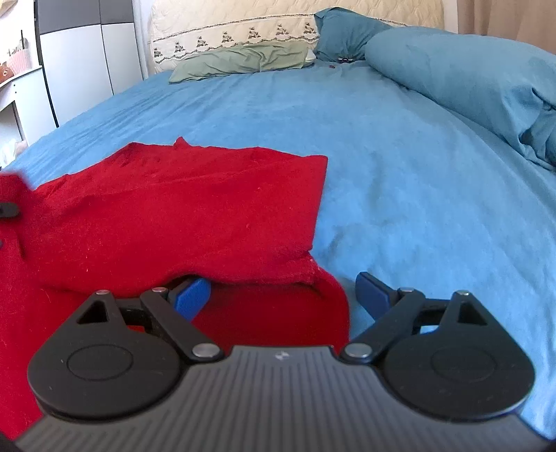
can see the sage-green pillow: true
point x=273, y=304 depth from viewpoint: 0.121 m
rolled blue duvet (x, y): x=462, y=70
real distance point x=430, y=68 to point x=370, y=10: 0.948 m
